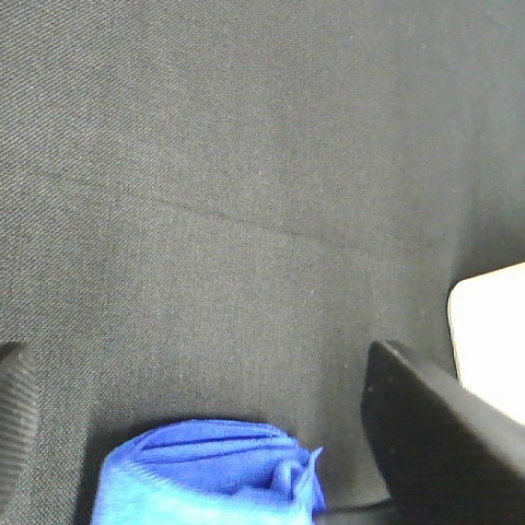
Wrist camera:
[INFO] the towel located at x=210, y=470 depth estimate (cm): 29.0
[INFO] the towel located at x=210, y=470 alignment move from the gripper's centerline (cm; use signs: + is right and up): [0.7, -14.6]
